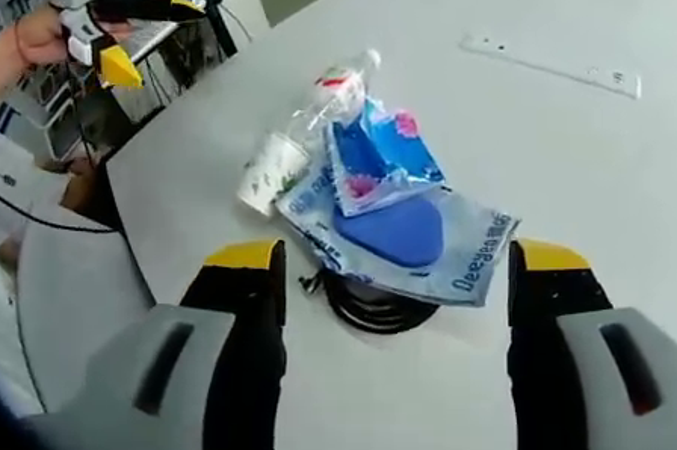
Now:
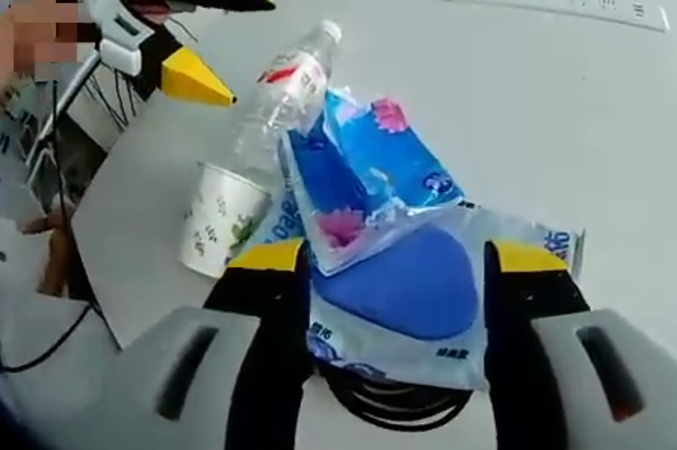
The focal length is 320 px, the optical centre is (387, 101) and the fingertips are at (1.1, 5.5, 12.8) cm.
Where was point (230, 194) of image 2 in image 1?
[286, 154]
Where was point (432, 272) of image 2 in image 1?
[416, 224]
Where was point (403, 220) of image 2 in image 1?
[404, 187]
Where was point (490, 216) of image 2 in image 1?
[462, 199]
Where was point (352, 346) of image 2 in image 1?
[353, 264]
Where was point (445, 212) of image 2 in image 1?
[431, 188]
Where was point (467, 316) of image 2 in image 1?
[435, 254]
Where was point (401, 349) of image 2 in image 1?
[386, 269]
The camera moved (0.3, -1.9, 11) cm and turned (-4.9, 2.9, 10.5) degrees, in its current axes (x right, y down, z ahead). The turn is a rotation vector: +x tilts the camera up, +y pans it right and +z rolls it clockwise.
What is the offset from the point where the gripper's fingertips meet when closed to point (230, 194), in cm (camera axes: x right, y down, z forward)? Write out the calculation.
In image 1: (286, 154)
Lens distortion: too large to triangulate
Depth ≈ 20.5 cm
Right of the camera ≈ -11.4 cm
Down from the camera ≈ 6.7 cm
Offset = (right, down, depth) − fingertips = (-11.4, 6.7, 20.5) − (1.1, 5.5, 12.8) = (-12.5, 1.2, 7.7) cm
Between the fingers? no
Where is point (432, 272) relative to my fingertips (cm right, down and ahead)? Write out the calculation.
In image 1: (416, 224)
Lens distortion: too large to triangulate
Depth ≈ 16.3 cm
Right of the camera ≈ 2.6 cm
Down from the camera ≈ 9.8 cm
Offset = (right, down, depth) − fingertips = (2.6, 9.8, 16.3) − (1.1, 5.5, 12.8) = (1.5, 4.3, 3.5) cm
Between the fingers? no
